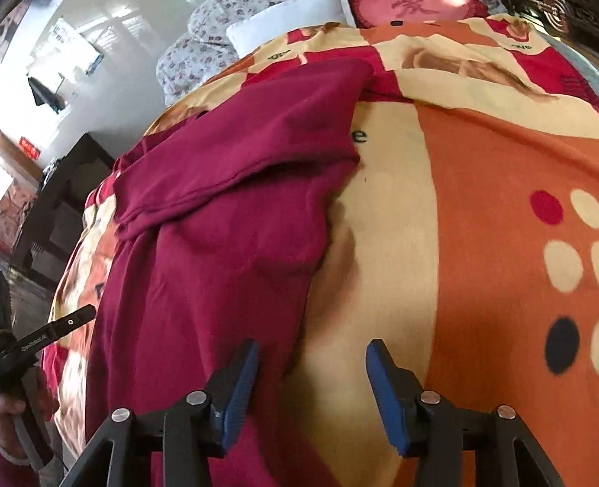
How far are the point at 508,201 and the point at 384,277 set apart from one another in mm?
112

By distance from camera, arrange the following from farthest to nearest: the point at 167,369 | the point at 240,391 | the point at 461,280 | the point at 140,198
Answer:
the point at 140,198 → the point at 167,369 → the point at 461,280 → the point at 240,391

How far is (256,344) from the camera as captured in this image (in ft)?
0.359

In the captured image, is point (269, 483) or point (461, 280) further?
point (461, 280)

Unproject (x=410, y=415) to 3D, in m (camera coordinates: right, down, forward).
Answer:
(0.033, 0.050, 0.062)

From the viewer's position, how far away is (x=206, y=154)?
272 mm

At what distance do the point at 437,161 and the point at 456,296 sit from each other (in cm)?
11.0

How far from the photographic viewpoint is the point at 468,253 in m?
0.141

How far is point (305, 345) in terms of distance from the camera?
146 millimetres

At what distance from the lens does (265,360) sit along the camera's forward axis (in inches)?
5.10

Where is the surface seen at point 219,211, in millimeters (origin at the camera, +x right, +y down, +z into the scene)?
(-74, -31, 240)

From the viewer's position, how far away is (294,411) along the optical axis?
0.128 m

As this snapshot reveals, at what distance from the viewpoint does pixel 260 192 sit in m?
0.219

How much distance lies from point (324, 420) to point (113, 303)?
0.290 m

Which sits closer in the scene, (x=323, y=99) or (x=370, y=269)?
(x=370, y=269)

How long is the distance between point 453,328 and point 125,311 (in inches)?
11.63

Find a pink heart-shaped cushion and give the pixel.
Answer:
(410, 6)

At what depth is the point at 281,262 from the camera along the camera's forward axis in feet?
0.554
